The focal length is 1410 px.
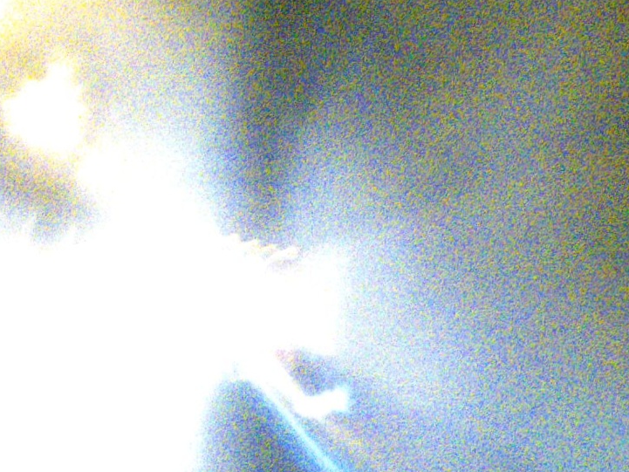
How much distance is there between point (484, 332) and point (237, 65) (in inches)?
368

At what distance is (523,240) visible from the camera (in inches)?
517

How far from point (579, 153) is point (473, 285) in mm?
3654

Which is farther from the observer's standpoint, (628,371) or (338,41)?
(338,41)

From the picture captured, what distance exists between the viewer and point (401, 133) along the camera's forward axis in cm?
1878

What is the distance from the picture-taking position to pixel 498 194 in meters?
13.9

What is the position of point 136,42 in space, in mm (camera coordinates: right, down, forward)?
(-2607, -2711, 20606)

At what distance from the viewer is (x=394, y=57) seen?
18.0 metres

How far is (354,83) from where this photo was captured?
846 inches

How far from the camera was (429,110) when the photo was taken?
16998 millimetres

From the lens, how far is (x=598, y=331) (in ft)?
35.5

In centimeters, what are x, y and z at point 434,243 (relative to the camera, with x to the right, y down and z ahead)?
(147, 10, 1763)

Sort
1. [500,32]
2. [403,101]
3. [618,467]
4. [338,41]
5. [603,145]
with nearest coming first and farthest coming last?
1. [618,467]
2. [603,145]
3. [500,32]
4. [403,101]
5. [338,41]

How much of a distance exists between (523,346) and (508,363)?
56cm

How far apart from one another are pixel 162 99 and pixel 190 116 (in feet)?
8.45

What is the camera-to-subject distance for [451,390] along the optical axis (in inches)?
615

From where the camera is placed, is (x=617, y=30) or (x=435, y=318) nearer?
(x=617, y=30)

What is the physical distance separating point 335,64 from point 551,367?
10.0 metres

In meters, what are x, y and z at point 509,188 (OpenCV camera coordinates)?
(1.82, -0.42, 13.60)

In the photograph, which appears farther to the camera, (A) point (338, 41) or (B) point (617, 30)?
(A) point (338, 41)

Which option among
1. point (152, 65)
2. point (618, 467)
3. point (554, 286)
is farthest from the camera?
point (152, 65)

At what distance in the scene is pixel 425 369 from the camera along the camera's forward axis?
1743 centimetres

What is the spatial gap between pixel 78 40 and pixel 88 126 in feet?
35.6
